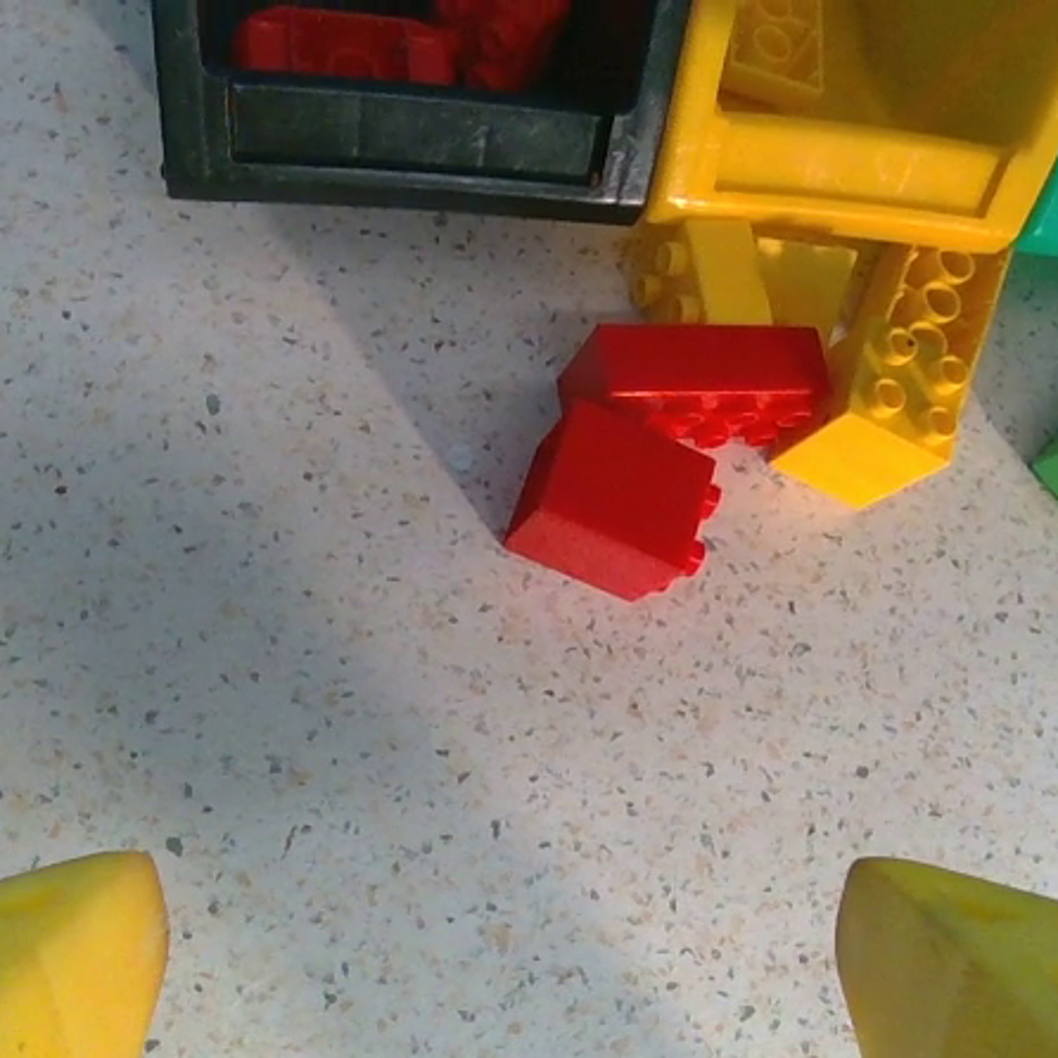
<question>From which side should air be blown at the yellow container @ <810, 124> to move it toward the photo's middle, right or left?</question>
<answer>Right</answer>
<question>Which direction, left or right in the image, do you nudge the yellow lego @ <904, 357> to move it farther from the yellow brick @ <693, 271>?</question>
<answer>Right</answer>
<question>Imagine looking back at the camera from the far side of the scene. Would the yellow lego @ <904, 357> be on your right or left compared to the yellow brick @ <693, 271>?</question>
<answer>Left</answer>
